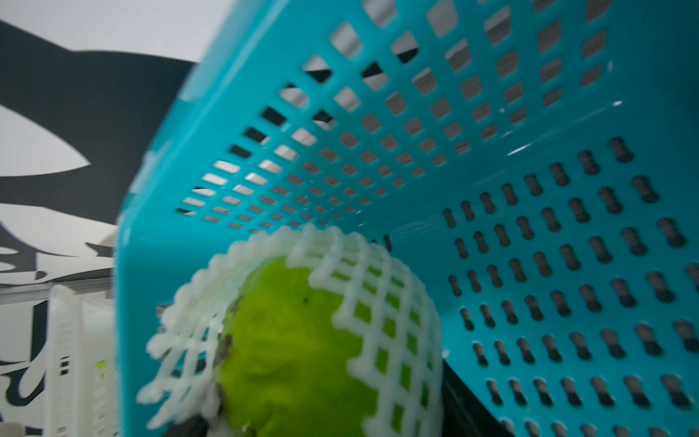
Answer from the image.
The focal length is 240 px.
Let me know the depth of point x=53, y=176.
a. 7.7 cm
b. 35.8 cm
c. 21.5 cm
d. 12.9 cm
c
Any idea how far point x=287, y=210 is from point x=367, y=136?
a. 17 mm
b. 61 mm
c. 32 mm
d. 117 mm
b
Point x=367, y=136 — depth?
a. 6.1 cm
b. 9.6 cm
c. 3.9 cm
b
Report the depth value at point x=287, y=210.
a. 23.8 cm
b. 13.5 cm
b
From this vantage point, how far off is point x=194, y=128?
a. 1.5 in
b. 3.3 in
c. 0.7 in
b
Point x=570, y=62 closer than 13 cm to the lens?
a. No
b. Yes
b
